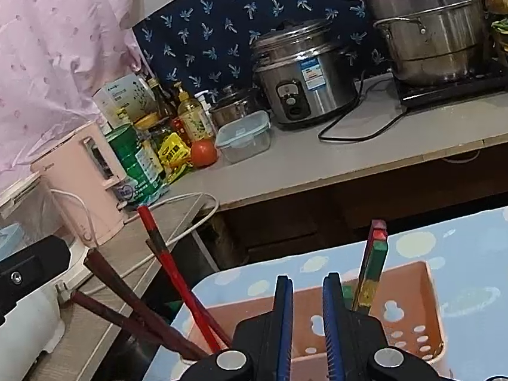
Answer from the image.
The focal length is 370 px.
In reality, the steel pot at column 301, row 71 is 23 cm wide.
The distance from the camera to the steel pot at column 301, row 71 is 89 cm.
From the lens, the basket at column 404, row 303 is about 26 cm away.
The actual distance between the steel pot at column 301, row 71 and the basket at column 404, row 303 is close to 74 cm.
